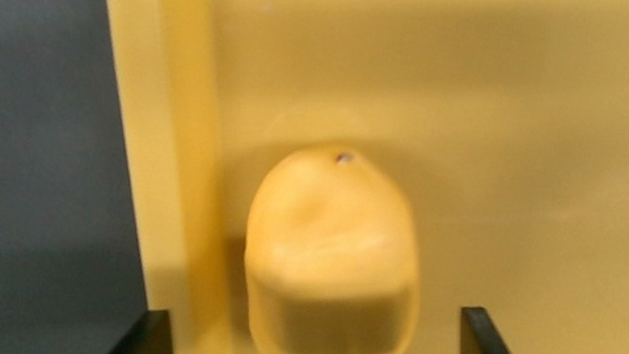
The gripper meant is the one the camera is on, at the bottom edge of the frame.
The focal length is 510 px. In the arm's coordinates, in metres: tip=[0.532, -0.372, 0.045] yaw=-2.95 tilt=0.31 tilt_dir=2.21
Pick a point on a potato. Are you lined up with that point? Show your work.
Potato: at (333, 265)
Spot straight below the gripper: (316, 327)
Offset right in the picture ~ 0.007 m
Offset up in the picture ~ 0.023 m
Picture right, in the arm's axes = (cos(yaw), sin(yaw)) = (cos(-2.95), sin(-2.95)) = (-0.982, -0.190)
Picture up, in the arm's axes = (-sin(yaw), cos(yaw)) = (0.190, -0.982)
Move = offset right * picture right + offset up * picture up = 0.007 * (-0.982, -0.190) + 0.023 * (0.190, -0.982) = (-0.003, -0.024) m
Goal = tip + move = (0.532, -0.372) + (-0.003, -0.024) = (0.529, -0.396) m
Length of the move = sqrt((-0.003)**2 + (-0.024)**2) = 0.024 m
Lined up (within 0.02 m)? 0.024 >= 0.02, so no
